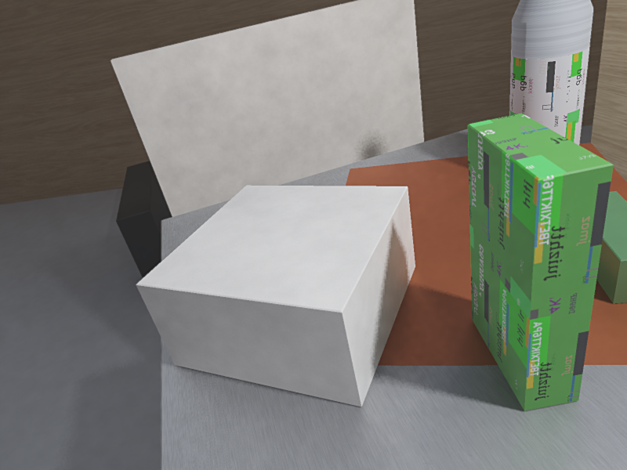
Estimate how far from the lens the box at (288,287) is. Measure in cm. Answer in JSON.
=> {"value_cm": 31.8}
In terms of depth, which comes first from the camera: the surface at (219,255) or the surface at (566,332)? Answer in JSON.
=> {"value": "surface at (566,332)"}
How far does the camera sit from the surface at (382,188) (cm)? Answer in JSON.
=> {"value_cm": 42.3}
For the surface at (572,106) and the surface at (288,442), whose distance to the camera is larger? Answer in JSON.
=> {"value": "surface at (572,106)"}
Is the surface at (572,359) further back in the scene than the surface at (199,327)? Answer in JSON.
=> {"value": false}
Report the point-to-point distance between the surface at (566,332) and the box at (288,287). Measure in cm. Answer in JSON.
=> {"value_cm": 17.4}
